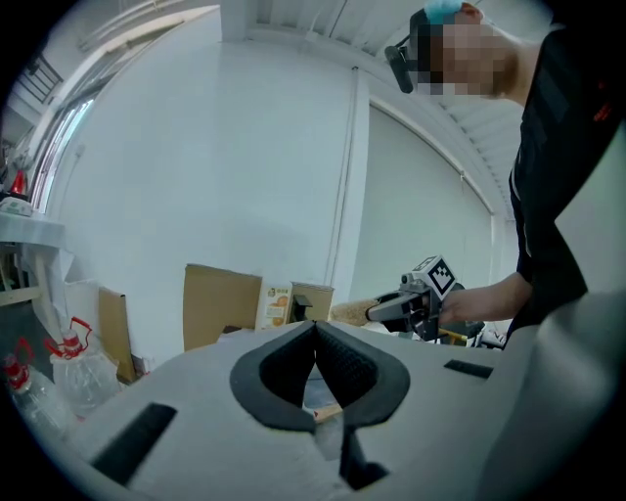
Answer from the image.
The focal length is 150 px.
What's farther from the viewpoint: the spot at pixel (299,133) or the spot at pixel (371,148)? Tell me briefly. I think the spot at pixel (371,148).
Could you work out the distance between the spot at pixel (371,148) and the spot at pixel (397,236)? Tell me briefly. About 72.2 centimeters, straight-line.
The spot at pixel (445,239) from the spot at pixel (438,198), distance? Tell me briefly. Straight line: 43.8 centimeters.
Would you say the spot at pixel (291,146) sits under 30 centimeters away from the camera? nope
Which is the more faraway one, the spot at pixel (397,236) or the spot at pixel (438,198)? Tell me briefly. The spot at pixel (438,198), it's more distant.
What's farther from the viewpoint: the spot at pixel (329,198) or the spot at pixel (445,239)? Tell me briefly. The spot at pixel (445,239) is the more distant one.
